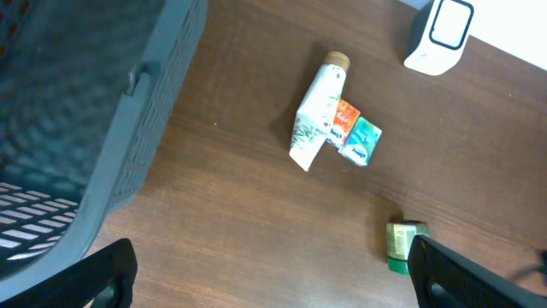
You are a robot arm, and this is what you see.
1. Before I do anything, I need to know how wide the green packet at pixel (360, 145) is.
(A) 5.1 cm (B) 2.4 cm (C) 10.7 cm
A
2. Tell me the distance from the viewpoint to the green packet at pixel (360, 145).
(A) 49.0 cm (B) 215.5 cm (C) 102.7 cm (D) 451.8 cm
A
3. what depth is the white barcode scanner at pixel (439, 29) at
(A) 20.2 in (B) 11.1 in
A
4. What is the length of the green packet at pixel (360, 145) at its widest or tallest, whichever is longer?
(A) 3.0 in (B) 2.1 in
A
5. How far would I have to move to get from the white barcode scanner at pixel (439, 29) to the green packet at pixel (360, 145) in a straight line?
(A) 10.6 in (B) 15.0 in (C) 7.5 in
A
